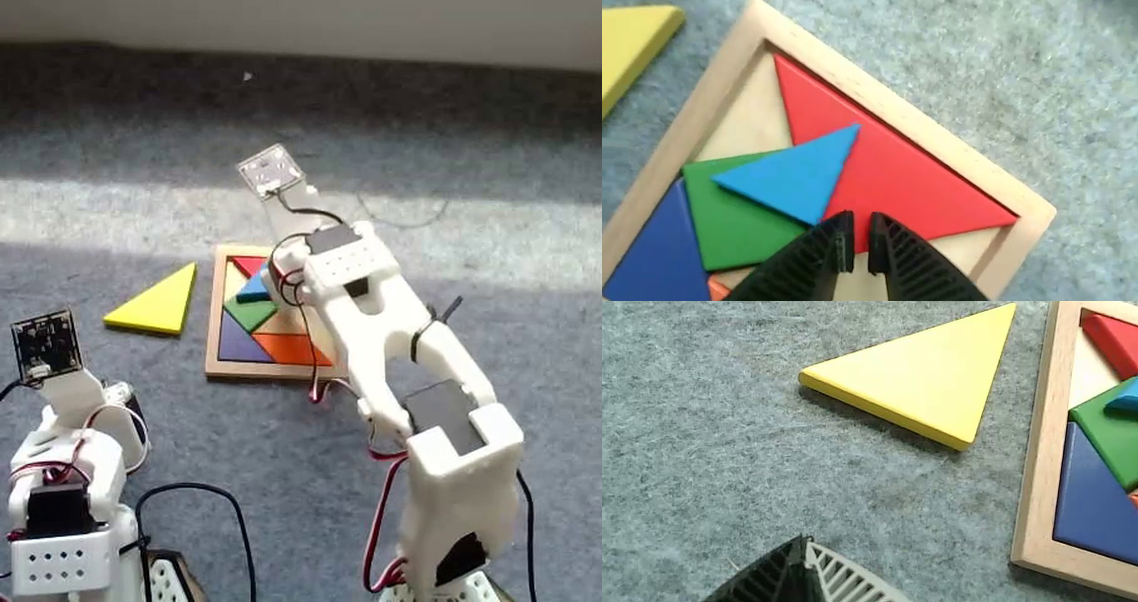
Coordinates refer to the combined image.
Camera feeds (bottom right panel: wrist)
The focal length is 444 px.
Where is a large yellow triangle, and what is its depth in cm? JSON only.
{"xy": [929, 371], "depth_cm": 16.7}
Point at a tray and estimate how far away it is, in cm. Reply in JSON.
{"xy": [1037, 445], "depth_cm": 16.5}
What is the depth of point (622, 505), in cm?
15.0
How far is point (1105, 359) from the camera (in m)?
0.186
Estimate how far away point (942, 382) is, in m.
0.166
